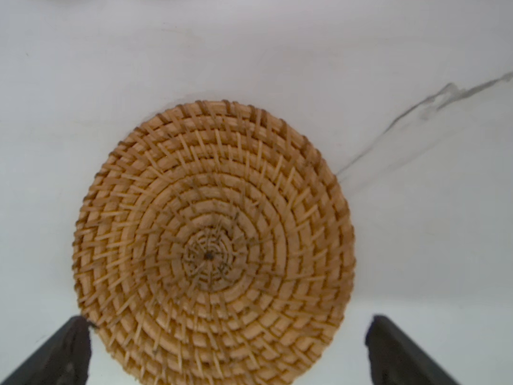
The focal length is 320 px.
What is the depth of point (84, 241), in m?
0.119
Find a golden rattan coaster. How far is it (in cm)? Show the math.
Position in the image: (213, 246)
Endpoints: (90, 187), (341, 320)
Size in pixels = √((341 − 90)² + (320 − 187)²) = 284 px
True size ≈ 10.3 cm
Distance from the camera = focal length × true size / size in pixels = 320 × 10.3 / 284 = 11.6 cm
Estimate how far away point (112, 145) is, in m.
0.126
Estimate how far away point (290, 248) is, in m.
0.118
